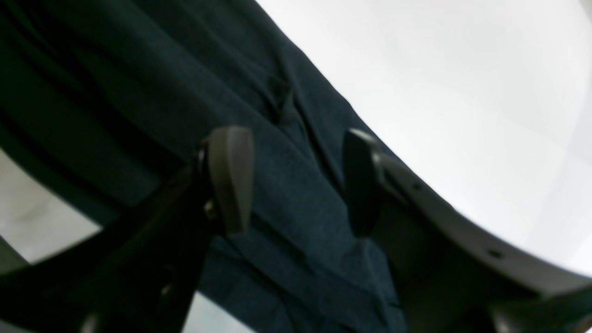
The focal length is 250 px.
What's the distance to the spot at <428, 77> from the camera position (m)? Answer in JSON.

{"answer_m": 0.234}

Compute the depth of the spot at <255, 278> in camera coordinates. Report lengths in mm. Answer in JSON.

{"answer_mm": 183}

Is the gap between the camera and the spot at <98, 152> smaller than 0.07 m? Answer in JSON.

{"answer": false}

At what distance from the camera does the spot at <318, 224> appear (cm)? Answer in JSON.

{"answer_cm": 18.8}

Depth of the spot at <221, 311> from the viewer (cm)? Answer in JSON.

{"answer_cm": 17.9}

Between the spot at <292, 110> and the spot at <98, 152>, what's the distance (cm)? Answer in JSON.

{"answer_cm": 12.7}

